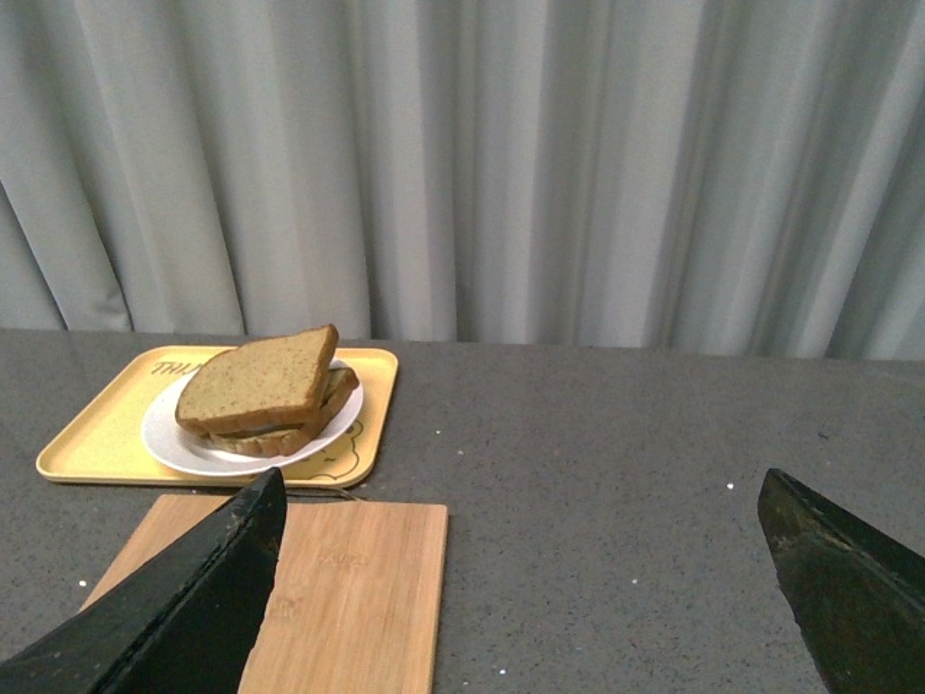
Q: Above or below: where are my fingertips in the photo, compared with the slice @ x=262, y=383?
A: In the photo, the fingertips are below the slice @ x=262, y=383.
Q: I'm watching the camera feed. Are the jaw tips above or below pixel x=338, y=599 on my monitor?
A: In the camera image, the jaw tips are above pixel x=338, y=599.
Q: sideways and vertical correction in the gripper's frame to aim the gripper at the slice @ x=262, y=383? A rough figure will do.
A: Move 187 millimeters to the left and 209 millimeters down.
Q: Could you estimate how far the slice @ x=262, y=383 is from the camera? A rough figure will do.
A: Estimated at 510 millimeters.
